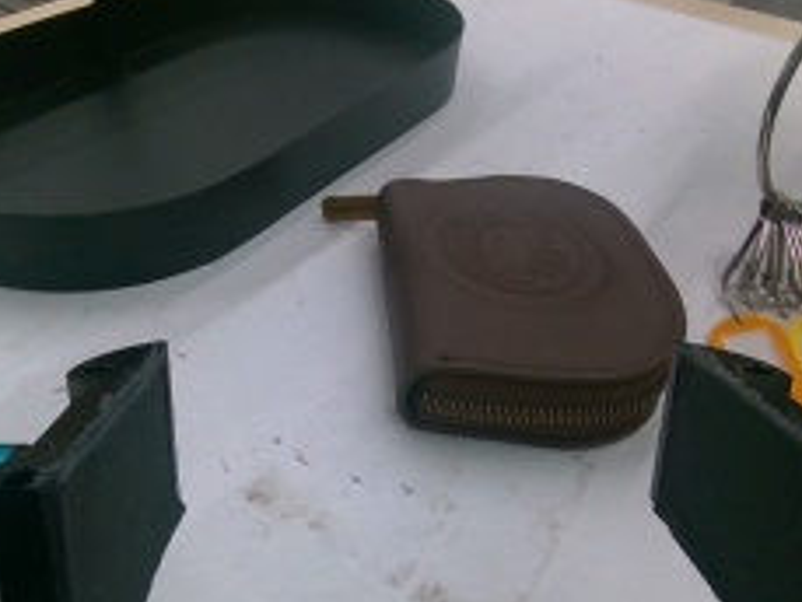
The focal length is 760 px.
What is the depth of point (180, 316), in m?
0.25
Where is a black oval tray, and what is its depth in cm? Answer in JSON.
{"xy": [106, 141], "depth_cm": 32.6}
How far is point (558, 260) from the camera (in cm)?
23.7
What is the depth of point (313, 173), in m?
0.30
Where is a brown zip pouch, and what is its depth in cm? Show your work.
Pixel: (534, 299)
Edge pixels: (390, 311), (681, 311)
Apparent size = 681 - 390 = 291 px
Real size ≈ 8.5 cm
Distance = focal length · real size / apparent size = 760 · 8.5 / 291 = 22.2 cm
